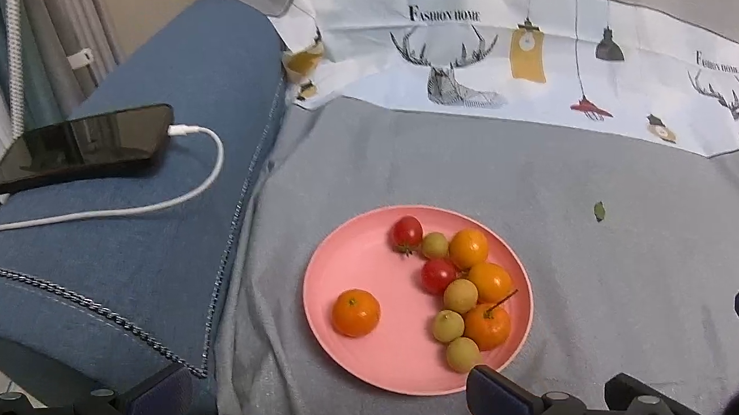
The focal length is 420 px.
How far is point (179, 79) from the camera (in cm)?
38.1
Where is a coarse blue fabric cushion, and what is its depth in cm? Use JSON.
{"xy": [146, 279], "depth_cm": 25.3}
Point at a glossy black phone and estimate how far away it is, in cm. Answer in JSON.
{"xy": [121, 142], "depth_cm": 27.6}
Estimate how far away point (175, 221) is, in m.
0.287
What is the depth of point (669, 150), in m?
0.488
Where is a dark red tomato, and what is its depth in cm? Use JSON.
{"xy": [439, 272], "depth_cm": 35.7}
